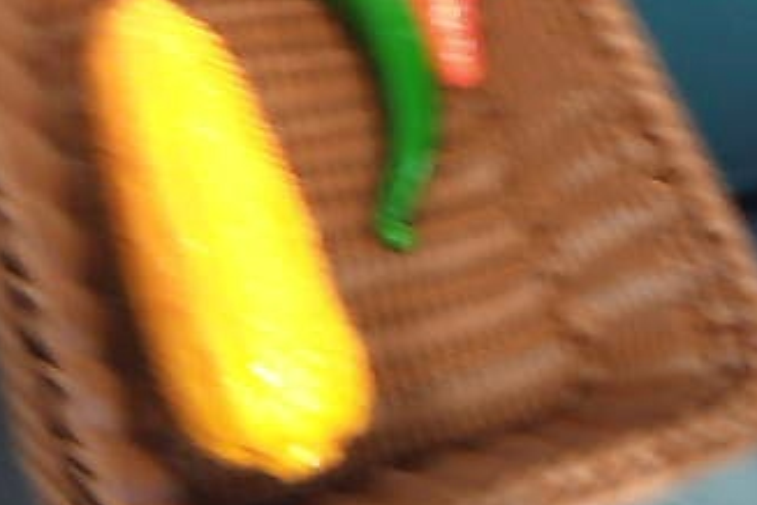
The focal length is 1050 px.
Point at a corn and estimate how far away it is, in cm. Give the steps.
Position in the image: (255, 350)
Opposite edges: (123, 270), (302, 199)
Span in the image = √((302 - 123)² + (270 - 199)²) = 193 px
Real span ≈ 4.8 cm
Depth = focal length · real span / span in the image = 1050 · 4.8 / 193 = 26.1 cm
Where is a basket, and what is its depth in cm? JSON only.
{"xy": [579, 341], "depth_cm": 33.6}
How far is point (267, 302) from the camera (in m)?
0.259
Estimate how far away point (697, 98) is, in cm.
40.8
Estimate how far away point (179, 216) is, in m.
0.262
